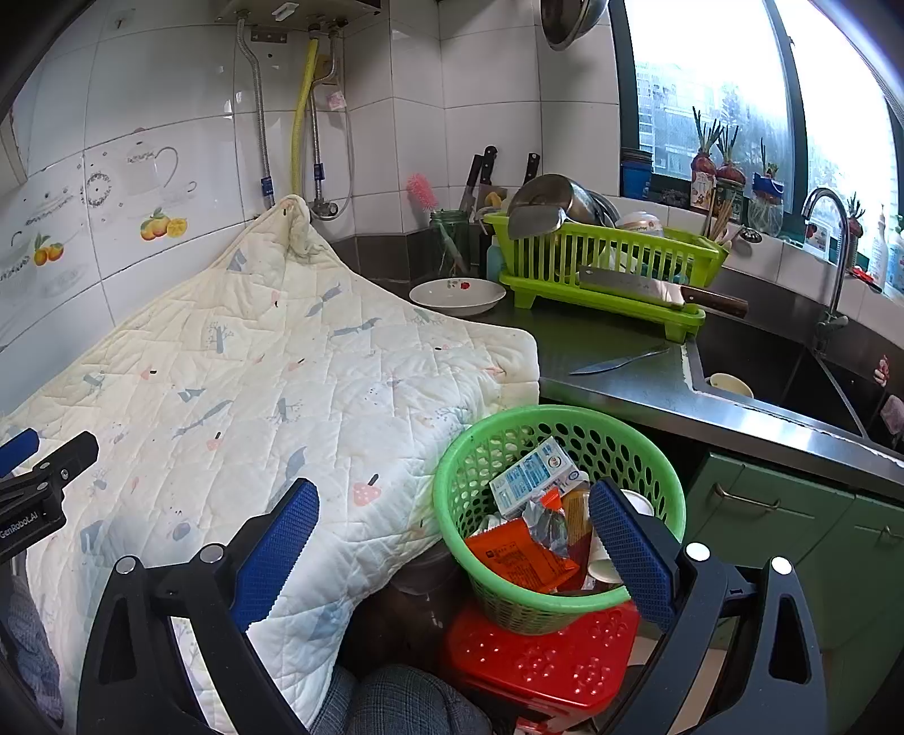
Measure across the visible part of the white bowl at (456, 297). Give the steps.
Actual size: about 17.7 cm
Edges: (409, 297), (503, 297)
Apparent size = 503 - 409 = 94 px
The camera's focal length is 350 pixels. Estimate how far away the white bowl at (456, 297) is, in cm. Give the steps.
Distance = focal length * actual size / apparent size = 350 * 17.7 / 94 = 65.9 cm
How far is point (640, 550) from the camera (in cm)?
7.2
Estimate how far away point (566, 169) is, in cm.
70.8
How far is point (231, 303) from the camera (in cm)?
50.5
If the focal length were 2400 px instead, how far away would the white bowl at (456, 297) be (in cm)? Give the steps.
Distance = focal length * actual size / apparent size = 2400 * 17.7 / 94 = 451.9 cm
